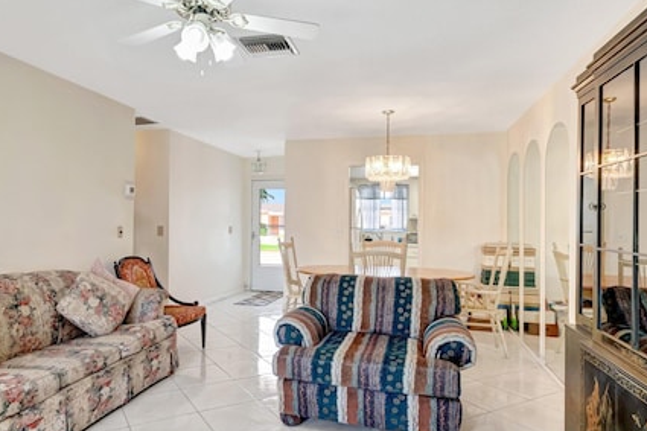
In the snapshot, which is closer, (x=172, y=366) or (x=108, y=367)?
(x=108, y=367)

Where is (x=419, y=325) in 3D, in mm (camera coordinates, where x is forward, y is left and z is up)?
(3158, -647, -759)

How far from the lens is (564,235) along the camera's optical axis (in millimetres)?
3699

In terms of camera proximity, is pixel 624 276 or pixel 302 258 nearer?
pixel 624 276

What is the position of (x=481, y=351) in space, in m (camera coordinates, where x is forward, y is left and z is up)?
(4.62, -1.55, -1.35)

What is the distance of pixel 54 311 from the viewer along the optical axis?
2992 millimetres

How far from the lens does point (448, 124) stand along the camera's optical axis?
5.46 metres

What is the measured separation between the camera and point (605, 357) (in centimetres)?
197

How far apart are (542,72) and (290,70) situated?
1.96 m

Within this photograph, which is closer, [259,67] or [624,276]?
[624,276]

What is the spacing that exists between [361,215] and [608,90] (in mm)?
4350

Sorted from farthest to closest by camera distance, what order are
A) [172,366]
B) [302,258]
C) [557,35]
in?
1. [302,258]
2. [172,366]
3. [557,35]

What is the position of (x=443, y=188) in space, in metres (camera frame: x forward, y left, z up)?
(6.07, -1.56, 0.37)

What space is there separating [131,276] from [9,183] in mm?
1452

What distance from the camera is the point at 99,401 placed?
267 cm

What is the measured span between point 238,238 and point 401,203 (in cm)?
300

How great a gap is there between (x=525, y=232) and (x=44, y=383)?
4648 mm

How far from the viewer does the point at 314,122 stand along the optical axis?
5.25 m

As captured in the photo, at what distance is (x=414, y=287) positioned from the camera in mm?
3275

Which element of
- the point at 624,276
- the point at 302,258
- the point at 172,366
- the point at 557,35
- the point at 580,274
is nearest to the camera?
the point at 624,276

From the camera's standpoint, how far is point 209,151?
6604 millimetres

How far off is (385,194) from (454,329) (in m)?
3.64

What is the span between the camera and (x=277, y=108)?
4581 millimetres
